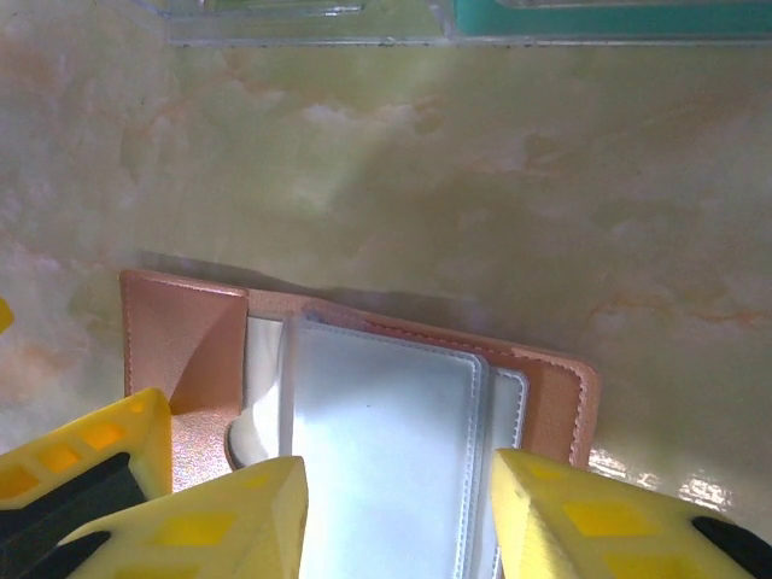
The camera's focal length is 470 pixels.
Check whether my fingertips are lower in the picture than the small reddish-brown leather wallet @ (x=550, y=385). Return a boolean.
True.
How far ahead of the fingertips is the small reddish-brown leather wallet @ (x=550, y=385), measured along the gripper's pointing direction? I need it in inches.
It's 0.9 in.
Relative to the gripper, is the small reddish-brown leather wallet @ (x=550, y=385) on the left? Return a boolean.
false
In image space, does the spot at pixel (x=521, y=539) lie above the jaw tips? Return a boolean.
False.
